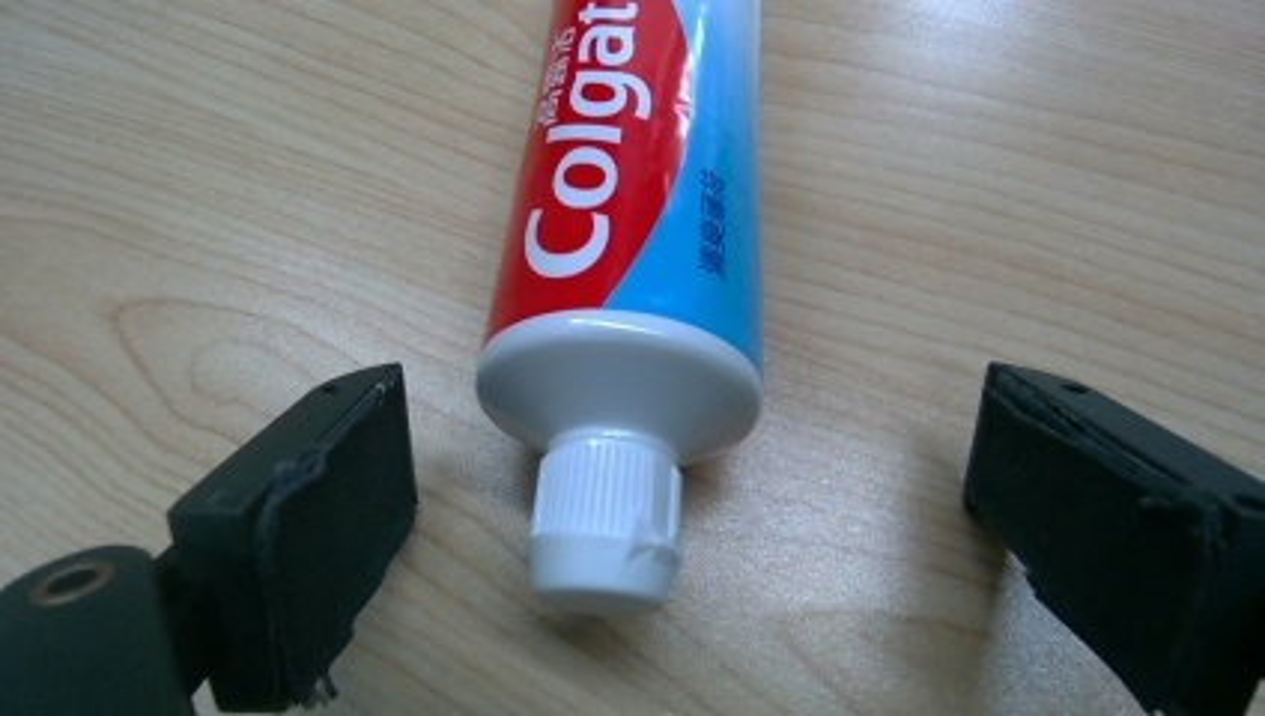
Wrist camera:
Question: Checking: how far is the Colgate toothpaste tube seen at (622, 350) from my camera right now (metres)? Just the number.
Answer: 0.073

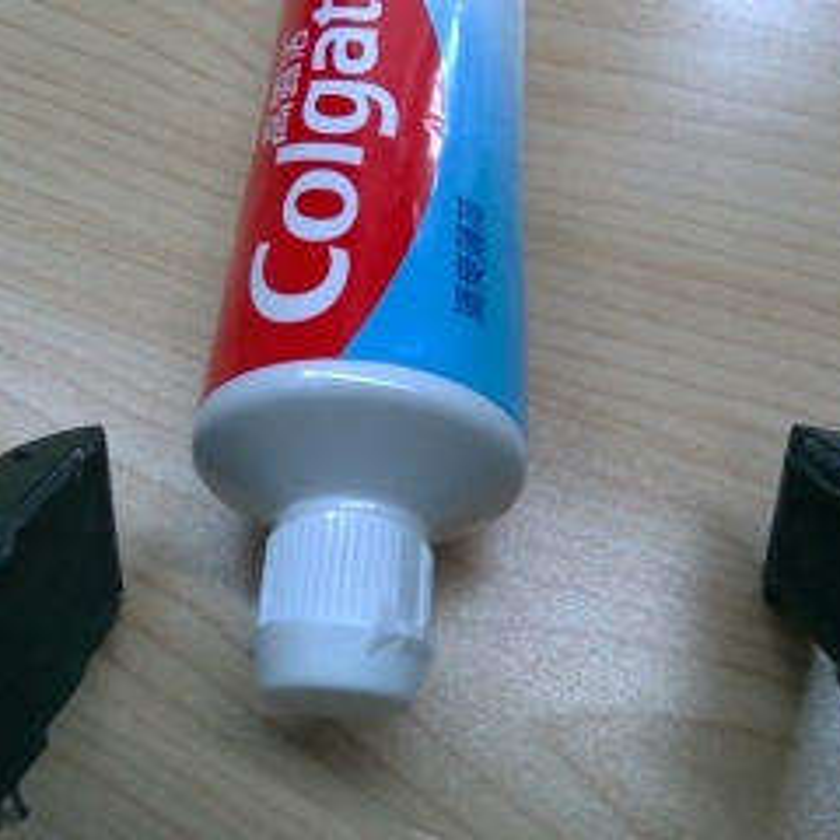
Question: Checking: how far is the white cap seen at (344, 579) from my camera right now (metres)? Just the number.
Answer: 0.073

